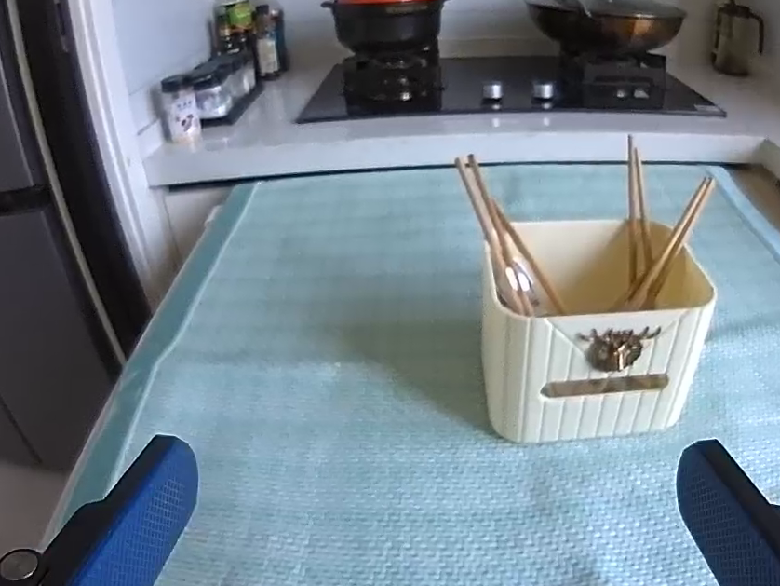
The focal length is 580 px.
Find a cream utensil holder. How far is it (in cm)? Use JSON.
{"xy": [585, 374], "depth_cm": 38.9}
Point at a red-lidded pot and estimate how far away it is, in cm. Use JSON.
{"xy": [389, 17], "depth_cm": 95.7}
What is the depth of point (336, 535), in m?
0.370
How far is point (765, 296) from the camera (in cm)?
56.9
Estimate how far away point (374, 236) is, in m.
0.712
